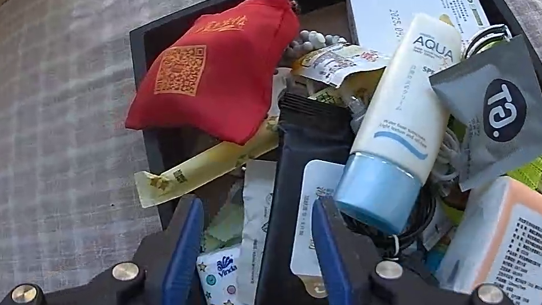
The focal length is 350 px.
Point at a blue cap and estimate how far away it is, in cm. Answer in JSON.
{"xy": [381, 191], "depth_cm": 16.5}
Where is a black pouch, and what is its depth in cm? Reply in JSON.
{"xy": [300, 224], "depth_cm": 18.4}
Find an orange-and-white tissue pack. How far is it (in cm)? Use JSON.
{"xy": [523, 247], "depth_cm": 13.6}
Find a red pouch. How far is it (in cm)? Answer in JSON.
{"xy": [215, 81], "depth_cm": 20.6}
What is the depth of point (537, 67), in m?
0.208
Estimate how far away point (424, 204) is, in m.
0.182
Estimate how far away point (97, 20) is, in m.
0.358
